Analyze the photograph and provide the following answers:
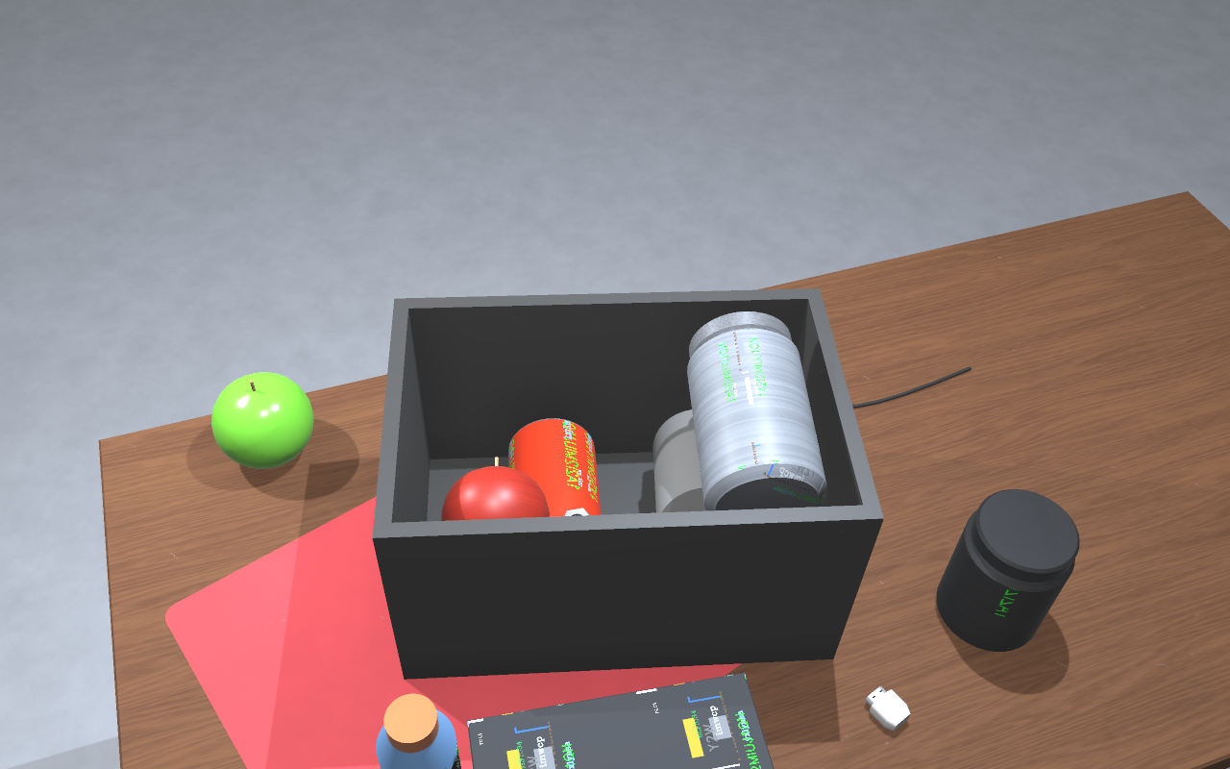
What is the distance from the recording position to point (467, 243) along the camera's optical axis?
6.935 feet

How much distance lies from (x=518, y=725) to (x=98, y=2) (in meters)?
2.56

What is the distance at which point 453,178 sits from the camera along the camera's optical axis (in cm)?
224.6

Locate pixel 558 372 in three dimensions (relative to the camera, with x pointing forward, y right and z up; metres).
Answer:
(0.831, -0.042, 0.009)

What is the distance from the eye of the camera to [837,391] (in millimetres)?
734

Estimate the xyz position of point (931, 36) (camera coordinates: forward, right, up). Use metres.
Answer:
(2.671, 0.753, 0.829)

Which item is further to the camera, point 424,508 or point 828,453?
point 424,508

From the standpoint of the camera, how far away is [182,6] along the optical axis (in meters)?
2.65

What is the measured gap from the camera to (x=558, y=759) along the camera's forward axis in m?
0.64

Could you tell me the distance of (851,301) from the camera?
1041mm

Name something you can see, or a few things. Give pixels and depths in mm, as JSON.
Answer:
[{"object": "plug", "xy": [888, 708], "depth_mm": 754}, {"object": "bottle", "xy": [416, 736], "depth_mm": 632}]

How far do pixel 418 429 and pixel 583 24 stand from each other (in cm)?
204.2

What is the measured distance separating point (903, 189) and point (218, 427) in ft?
5.66

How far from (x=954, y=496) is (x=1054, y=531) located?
15.0cm

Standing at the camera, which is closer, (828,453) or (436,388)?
(828,453)

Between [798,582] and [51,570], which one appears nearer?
[798,582]

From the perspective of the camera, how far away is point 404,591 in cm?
68.9

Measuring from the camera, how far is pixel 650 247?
2.12 meters
